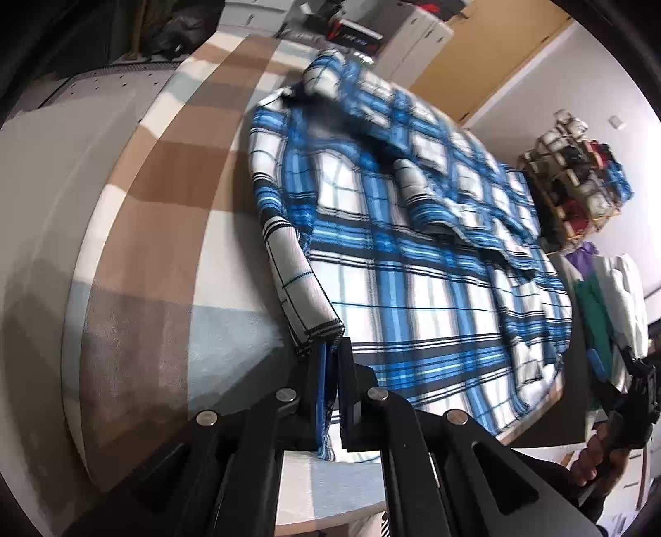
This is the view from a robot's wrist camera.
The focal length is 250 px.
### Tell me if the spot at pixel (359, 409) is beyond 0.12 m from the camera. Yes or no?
No

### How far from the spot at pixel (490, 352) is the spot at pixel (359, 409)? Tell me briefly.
Straight line: 0.200 m.

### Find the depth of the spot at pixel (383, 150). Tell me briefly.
Roughly 0.224 m from the viewpoint.

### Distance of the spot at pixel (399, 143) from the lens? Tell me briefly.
0.224 m, roughly.

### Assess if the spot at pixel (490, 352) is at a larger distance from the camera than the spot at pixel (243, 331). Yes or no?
Yes

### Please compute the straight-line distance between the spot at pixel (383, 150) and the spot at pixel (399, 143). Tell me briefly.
I'd say 0.019 m.

